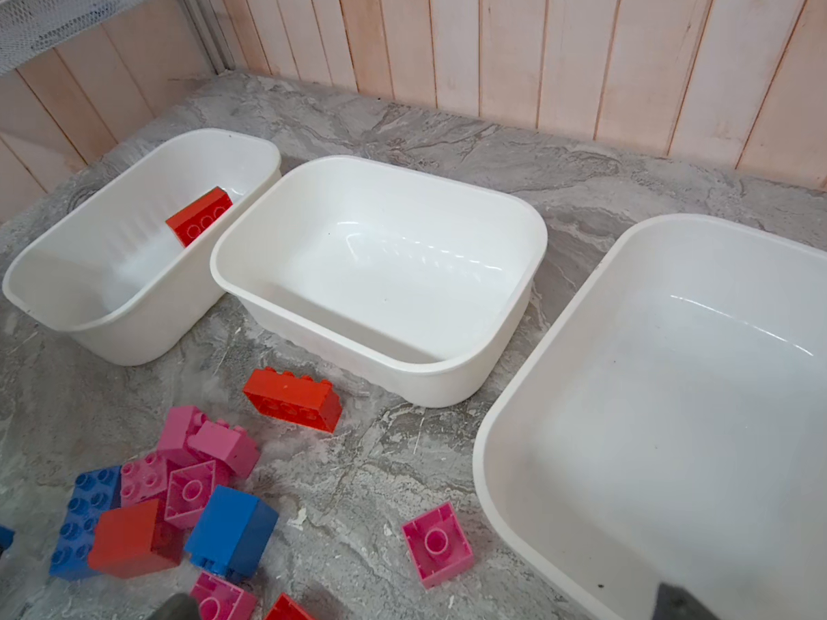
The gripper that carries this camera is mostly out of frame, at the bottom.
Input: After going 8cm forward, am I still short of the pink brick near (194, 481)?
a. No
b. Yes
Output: b. Yes
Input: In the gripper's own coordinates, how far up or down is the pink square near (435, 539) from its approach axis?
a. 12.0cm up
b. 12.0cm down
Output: b. 12.0cm down
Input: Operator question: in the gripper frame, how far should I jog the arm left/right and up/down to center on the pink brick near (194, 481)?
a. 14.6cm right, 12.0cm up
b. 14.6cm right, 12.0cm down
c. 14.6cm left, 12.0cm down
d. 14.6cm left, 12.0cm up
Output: c. 14.6cm left, 12.0cm down
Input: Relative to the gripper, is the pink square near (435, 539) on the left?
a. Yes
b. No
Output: b. No
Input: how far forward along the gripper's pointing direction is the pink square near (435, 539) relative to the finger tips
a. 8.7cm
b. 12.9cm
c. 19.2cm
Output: b. 12.9cm
